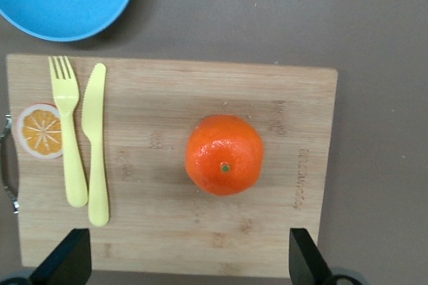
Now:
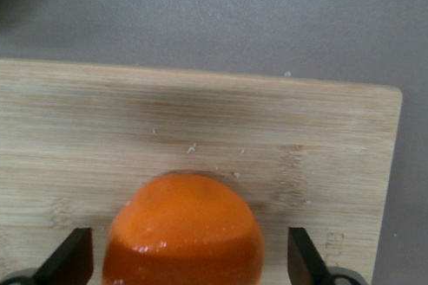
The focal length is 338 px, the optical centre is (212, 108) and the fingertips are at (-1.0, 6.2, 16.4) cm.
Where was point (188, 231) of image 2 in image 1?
[228, 136]
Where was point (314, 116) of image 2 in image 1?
[290, 85]
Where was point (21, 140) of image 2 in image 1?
[136, 100]
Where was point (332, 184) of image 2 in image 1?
[301, 122]
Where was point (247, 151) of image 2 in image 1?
[255, 104]
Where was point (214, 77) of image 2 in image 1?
[237, 65]
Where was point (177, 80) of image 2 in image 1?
[217, 67]
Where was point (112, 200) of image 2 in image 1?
[183, 132]
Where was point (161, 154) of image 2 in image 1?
[209, 106]
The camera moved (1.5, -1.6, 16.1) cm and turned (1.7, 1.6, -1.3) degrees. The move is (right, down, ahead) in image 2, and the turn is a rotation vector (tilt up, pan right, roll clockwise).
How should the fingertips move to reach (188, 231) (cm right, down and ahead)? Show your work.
Same point in image 1: (228, 136)
Lens distortion: small
With the camera's turn undone = (228, 136) rotated by (-1.7, -1.6, 1.3) degrees = (218, 146)
Disparity in y = 146 - 231 = -85 px
Pixels from centre = 146 - 108 = 38 px
Depth = (focal length * move down - pixels from centre * move ahead) / disparity = (338 * (-1.6) - 38 * 16.1) / (-85) = (-540.8 - 611.8) / (-85) = -1152.6 / (-85) = 13.6 cm
Right of the camera = (x - centre x) * depth / focal length = (188 - 212) * 13.6 / 338 = -1.0 cm
Down from the camera = (y - centre y) * depth / focal length = (231 - 108) * 13.6 / 338 = 4.9 cm
Offset = (right, down, depth) - fingertips = (-1.0, 4.9, 13.6) - (-1.0, 6.2, 16.4) = (0.0, -1.3, -2.8) cm
If I closed now, would that point be between the fingertips? maybe
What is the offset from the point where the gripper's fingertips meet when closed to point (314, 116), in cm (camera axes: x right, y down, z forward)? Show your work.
Same point in image 1: (290, 85)
Lens distortion: small
With the camera's turn undone = (290, 85) rotated by (-1.7, -1.6, 1.3) degrees = (280, 97)
Disparity in x = 280 - 314 = -34 px
Pixels from centre = 280 - 212 = 68 px
Depth = (focal length * move right - pixels from centre * move ahead) / disparity = (338 * 1.5 - 68 * 16.1) / (-34) = (507 - 1094.8) / (-34) = -587.8 / (-34) = 17.3 cm
Right of the camera = (x - centre x) * depth / focal length = (314 - 212) * 17.3 / 338 = 5.2 cm
Down from the camera = (y - centre y) * depth / focal length = (116 - 108) * 17.3 / 338 = 0.4 cm
Offset = (right, down, depth) - fingertips = (5.2, 0.4, 17.3) - (-1.0, 6.2, 16.4) = (6.2, -5.8, 0.9) cm
If I closed now, would that point be between the fingertips? no
